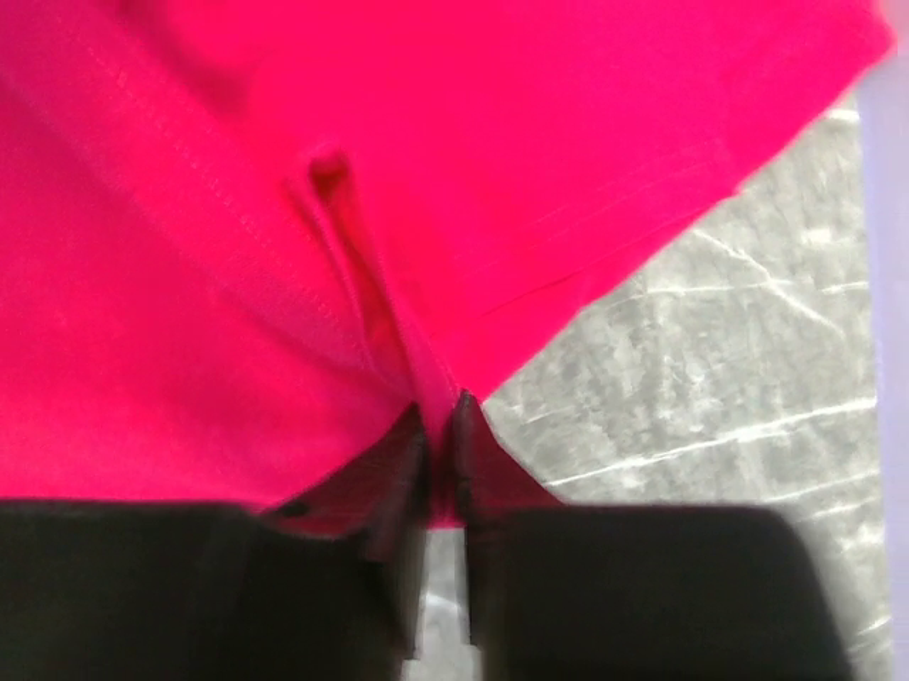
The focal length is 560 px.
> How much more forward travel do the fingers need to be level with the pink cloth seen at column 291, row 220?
About 0.051 m.
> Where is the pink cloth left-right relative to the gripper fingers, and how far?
Left: 0.047 m.
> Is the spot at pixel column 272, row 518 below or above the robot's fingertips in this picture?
Below.
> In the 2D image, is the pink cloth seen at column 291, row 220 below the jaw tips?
No.
